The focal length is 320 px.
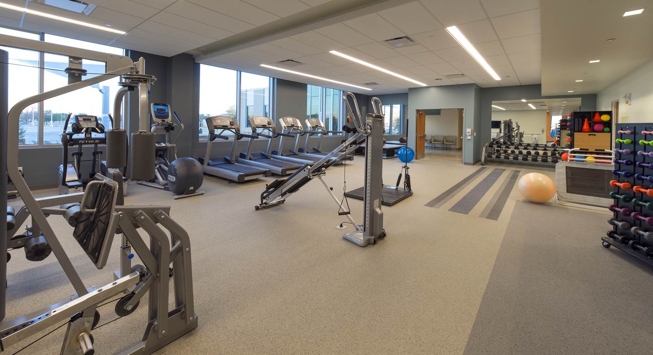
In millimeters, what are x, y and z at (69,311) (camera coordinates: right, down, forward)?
(-1166, 605, 1463)

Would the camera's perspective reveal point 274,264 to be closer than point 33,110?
Yes

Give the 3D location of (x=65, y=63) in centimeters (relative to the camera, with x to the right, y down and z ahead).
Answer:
(-194, -84, 240)

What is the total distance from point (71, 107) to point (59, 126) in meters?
0.43

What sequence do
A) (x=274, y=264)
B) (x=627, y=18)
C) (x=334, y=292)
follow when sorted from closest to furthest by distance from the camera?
(x=334, y=292) < (x=274, y=264) < (x=627, y=18)

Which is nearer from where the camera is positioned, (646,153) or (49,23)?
(646,153)

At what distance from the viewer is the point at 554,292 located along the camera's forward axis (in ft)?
7.95

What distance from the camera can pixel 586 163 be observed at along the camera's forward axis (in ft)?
16.6

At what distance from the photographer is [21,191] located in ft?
5.59

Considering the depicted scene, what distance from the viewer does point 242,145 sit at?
366 inches

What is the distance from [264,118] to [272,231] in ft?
15.9

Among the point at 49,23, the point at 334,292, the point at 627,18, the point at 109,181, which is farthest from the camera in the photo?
the point at 49,23

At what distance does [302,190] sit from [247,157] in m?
2.67

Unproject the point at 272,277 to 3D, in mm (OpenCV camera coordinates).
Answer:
(-436, 814, 2625)

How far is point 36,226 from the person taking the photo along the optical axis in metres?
2.42

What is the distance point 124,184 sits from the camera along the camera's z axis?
5.42 metres

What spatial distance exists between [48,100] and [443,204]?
24.2 ft

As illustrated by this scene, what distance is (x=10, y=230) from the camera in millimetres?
2139

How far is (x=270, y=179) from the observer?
23.0ft

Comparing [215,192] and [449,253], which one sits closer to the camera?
[449,253]

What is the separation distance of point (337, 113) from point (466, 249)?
1078 cm

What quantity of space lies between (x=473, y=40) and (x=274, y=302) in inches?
214

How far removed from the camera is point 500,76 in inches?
350
